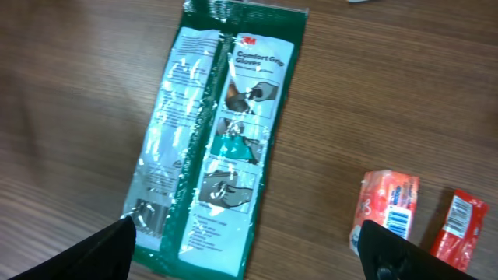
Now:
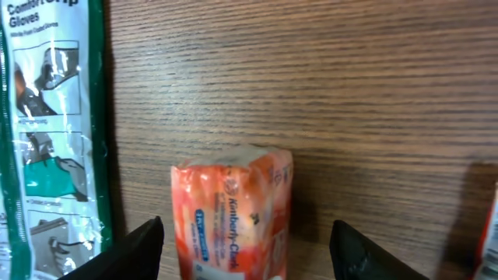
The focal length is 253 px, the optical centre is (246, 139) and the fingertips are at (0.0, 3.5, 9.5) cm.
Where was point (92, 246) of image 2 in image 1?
[251, 191]
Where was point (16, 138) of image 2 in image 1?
[216, 119]
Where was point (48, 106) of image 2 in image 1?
[251, 109]
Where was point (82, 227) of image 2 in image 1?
[248, 179]
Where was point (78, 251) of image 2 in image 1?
[241, 193]
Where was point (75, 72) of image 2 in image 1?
[273, 97]
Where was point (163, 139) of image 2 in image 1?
[307, 144]
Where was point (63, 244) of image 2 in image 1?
[231, 187]
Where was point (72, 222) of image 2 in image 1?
[241, 175]
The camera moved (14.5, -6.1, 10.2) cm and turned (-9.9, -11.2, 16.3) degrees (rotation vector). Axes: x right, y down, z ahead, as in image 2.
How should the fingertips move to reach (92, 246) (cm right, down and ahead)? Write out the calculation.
Match in image 1: (251, 191)
Lens distortion: small
Corrected for the turn = (251, 191) rotated by (9.9, 11.2, -16.3) degrees = (309, 137)
Disparity in x = 309 - 92 = 217 px
Pixels from centre = 309 - 246 = 63 px
Depth = (focal length * move right - pixels from centre * move ahead) / disparity = (253 * 14.5 - 63 * 10.2) / 217 = (3668.5 - 642.6) / 217 = 3025.9 / 217 = 13.9 cm
Right of the camera = (x - centre x) * depth / focal length = (92 - 246) * 13.9 / 253 = -8.5 cm
Down from the camera = (y - centre y) * depth / focal length = (246 - 139) * 13.9 / 253 = 5.9 cm
From the fingertips = (right, down, depth) - fingertips = (-8.5, 5.9, 13.9) - (0.0, 3.5, 9.5) = (-8.5, 2.4, 4.4) cm
Would the fingertips close on that exact spot? no
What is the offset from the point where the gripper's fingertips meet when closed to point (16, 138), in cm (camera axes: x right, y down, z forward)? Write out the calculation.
Match in image 1: (216, 119)
Lens distortion: small
Corrected for the turn = (216, 119) rotated by (9.9, 11.2, -16.3) degrees = (254, 77)
Disparity in x = 254 - 16 = 238 px
Pixels from centre = 254 - 246 = 8 px
Depth = (focal length * move right - pixels from centre * move ahead) / disparity = (253 * 14.5 - 8 * 10.2) / 238 = (3668.5 - 81.6) / 238 = 3586.9 / 238 = 15.1 cm
Right of the camera ~ -13.9 cm
Down from the camera ~ -0.1 cm
From the fingertips = (right, down, depth) - fingertips = (-13.9, -0.1, 15.1) - (0.0, 3.5, 9.5) = (-13.9, -3.6, 5.6) cm
Would the fingertips close on that exact spot? no
